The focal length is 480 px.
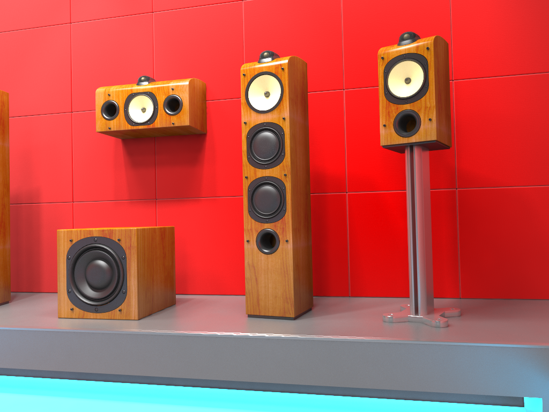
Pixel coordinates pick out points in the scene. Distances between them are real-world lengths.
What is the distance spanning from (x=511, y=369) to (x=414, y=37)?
1.15 m

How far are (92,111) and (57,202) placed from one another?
54cm

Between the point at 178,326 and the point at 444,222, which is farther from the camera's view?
the point at 444,222

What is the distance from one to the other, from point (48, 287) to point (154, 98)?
1247 mm

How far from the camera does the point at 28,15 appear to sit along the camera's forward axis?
2716 mm

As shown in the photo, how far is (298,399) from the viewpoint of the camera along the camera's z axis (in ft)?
5.45

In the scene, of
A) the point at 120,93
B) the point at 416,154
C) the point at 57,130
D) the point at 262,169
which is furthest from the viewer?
the point at 57,130

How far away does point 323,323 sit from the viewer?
5.64ft

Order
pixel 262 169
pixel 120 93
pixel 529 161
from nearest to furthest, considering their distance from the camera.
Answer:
pixel 262 169
pixel 529 161
pixel 120 93

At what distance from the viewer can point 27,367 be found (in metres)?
1.76

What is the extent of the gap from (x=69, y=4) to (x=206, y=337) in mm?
2102

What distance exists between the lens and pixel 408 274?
2.22m

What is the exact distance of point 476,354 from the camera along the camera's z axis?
141cm

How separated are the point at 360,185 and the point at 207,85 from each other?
945 millimetres

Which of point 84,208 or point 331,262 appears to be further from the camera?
point 84,208

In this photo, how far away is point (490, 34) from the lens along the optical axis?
216cm

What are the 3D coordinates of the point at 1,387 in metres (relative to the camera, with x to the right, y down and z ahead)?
(-1.07, 0.71, 1.86)

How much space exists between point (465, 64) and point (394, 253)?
926 millimetres

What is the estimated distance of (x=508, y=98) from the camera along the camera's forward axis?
213 cm

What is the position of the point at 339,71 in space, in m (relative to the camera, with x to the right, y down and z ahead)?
(0.31, -0.66, 2.31)

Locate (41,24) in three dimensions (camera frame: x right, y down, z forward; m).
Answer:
(-1.32, -1.03, 2.70)

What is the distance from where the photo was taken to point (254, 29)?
2.41m

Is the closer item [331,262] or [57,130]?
[331,262]
